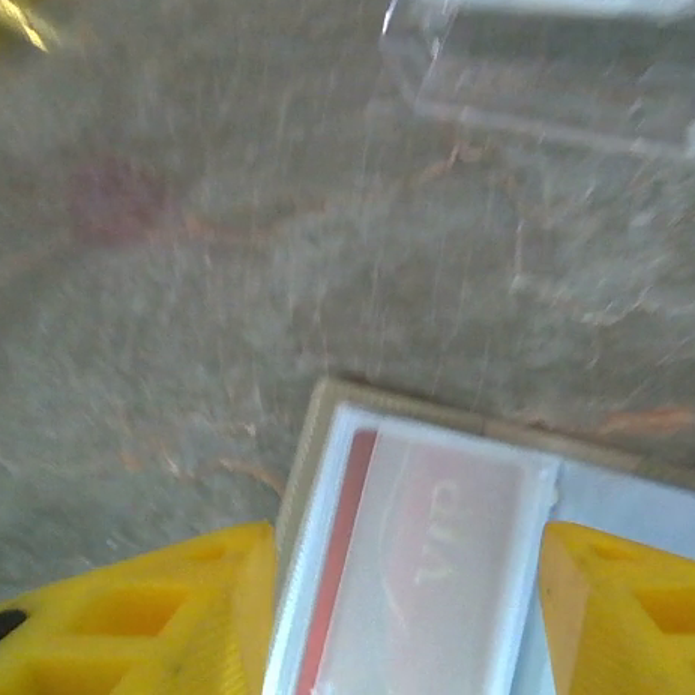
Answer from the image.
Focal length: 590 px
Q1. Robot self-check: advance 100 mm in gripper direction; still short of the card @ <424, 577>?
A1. No.

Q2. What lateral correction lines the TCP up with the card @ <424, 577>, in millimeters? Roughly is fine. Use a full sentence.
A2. The side-to-side move that centers the gripper on the card @ <424, 577> is 4 mm to the right.

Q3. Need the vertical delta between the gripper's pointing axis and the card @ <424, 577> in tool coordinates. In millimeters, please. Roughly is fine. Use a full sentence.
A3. In the wrist camera image, the vertical offset of the card @ <424, 577> from the gripper's pointing line is 62 mm down.

